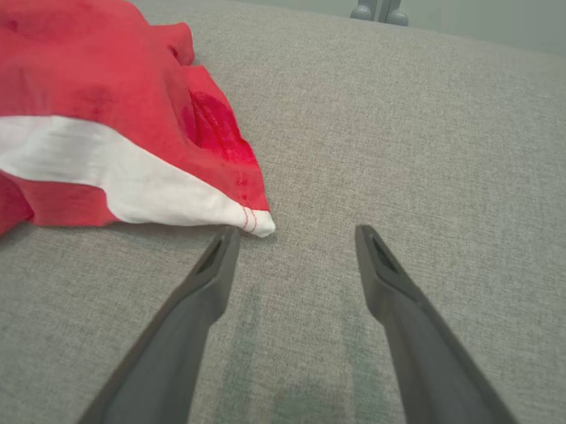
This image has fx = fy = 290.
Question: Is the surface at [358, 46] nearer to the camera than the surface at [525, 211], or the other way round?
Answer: the surface at [525, 211]

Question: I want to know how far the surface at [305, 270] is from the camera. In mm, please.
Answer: 157 millimetres

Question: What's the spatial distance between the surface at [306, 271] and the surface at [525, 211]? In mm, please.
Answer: 141 millimetres

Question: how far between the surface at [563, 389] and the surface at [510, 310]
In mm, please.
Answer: 41 millimetres

